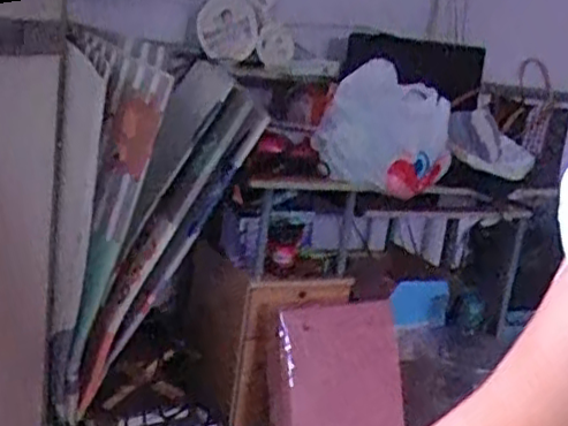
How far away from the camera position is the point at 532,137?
2012 millimetres

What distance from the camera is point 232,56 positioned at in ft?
5.901

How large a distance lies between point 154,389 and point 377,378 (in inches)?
24.43

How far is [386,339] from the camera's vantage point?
202.1cm

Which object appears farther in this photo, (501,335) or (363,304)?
(501,335)

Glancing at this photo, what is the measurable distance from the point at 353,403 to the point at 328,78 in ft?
2.826

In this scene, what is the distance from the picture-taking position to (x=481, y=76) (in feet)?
6.690

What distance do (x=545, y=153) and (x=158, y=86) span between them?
1.091 metres

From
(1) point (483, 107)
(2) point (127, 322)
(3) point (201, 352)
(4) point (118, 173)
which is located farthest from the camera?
(1) point (483, 107)

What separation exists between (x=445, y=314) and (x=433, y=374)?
164mm

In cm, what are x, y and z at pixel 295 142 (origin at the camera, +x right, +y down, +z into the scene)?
(2.7, -16.5, 173.5)

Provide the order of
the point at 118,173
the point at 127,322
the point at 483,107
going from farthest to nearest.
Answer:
the point at 483,107, the point at 127,322, the point at 118,173

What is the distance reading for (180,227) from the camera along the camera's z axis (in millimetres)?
1619

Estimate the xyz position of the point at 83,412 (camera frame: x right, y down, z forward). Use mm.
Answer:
(-445, 444, 1629)

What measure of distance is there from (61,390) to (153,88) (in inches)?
26.93

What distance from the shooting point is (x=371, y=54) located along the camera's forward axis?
1.863m

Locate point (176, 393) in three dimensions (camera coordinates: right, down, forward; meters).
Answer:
(-0.262, 0.440, 1.802)

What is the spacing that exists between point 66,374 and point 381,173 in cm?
84.2

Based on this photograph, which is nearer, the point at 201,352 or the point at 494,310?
the point at 201,352

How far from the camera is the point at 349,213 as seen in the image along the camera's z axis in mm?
1766

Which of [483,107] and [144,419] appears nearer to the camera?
[144,419]

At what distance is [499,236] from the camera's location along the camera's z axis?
2.029 metres

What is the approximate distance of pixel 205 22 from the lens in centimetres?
176.3
